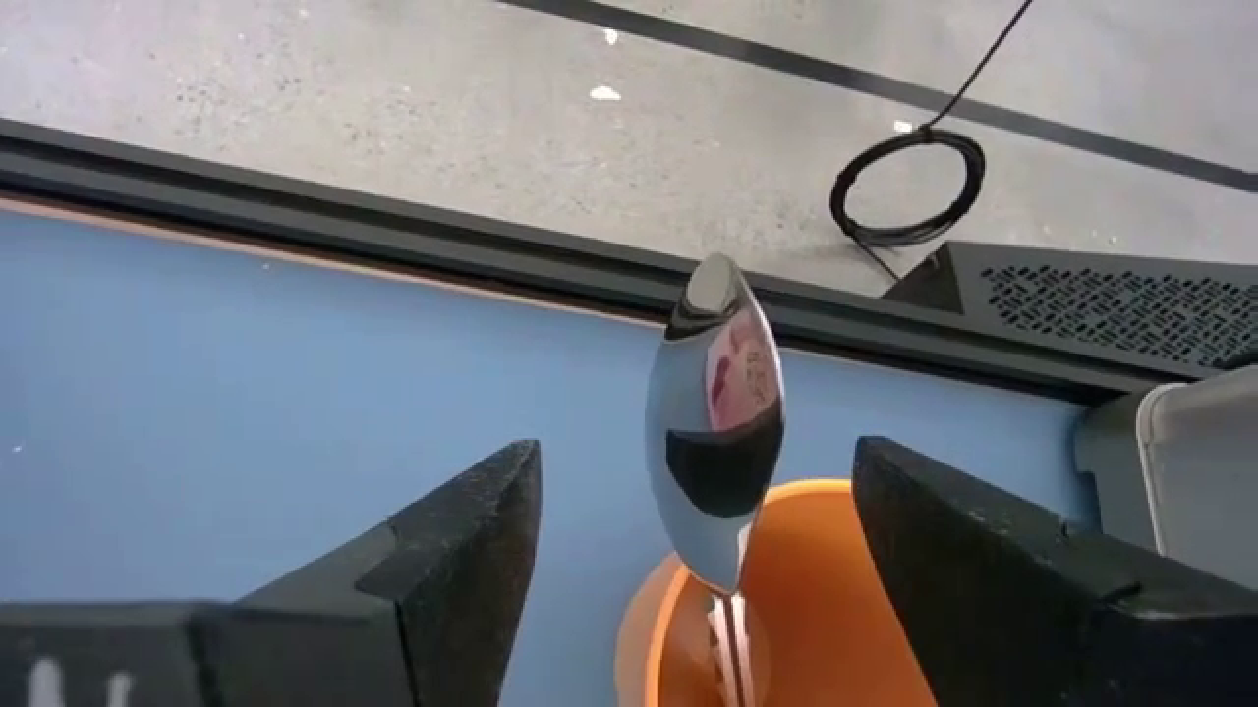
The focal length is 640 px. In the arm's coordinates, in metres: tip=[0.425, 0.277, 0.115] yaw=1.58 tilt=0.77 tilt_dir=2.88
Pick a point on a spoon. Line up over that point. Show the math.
Spoon: pixel (712, 425)
Where the gripper would land: (693, 468)
Offset right in the picture: about -0.008 m, after correcting for the viewing angle (in raw pixels, the point is right of the landing spot)
Offset up in the picture: about -0.001 m
Picture right, in the arm's axes = (cos(yaw), sin(yaw)) = (cos(1.58), sin(1.58)) = (-0.009, 1.000)
Picture up, in the arm's axes = (-sin(yaw), cos(yaw)) = (-1.000, -0.009)
Move = offset right * picture right + offset up * picture up = -0.008 * (-0.009, 1.000) + (-0.001) * (-1.000, -0.009) = (0.001, -0.008) m
Goal = tip + move = (0.425, 0.277) + (0.001, -0.008) = (0.426, 0.269) m
Length of the move = sqrt(0.001^2 + (-0.008)^2) = 0.008 m
Lined up already (within 0.02 m)? 0.008 < 0.02, so yes
